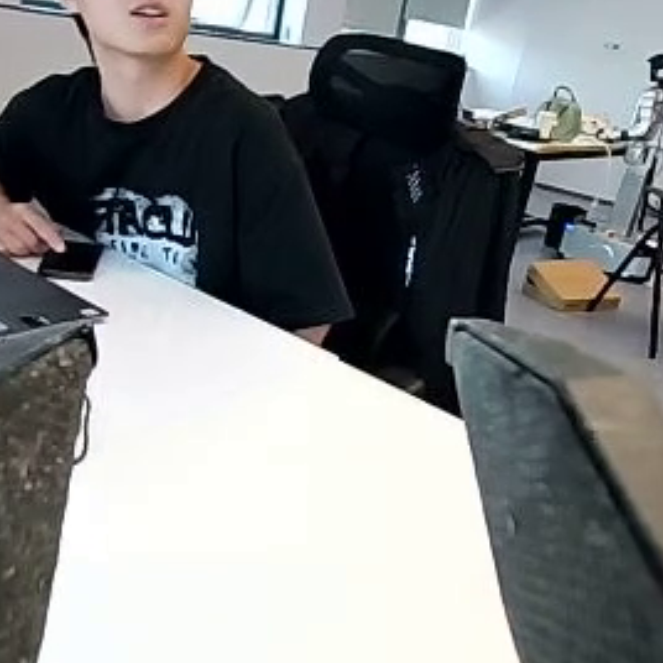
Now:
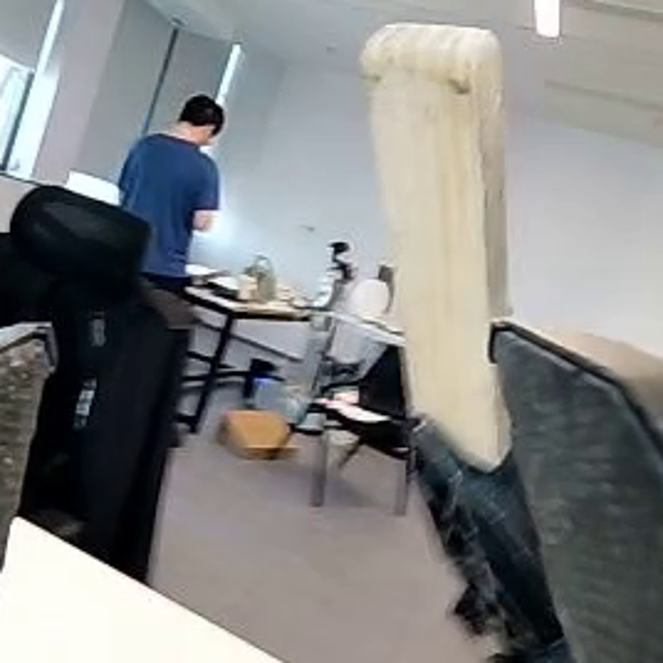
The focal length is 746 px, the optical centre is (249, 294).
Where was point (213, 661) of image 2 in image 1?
hidden
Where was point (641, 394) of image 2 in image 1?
on the gripper
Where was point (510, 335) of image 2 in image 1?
on the gripper
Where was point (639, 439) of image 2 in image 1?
on the gripper
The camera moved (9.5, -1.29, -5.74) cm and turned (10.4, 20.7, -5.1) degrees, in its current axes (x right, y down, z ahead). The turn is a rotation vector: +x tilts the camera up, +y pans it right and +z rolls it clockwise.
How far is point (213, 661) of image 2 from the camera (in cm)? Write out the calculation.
Same point in image 1: hidden, so can't triangulate
Estimated depth ≈ 72.4 cm
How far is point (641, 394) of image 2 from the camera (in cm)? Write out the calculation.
Same point in image 1: it moves with the camera, so can't triangulate
Estimated depth ≈ 6.8 cm
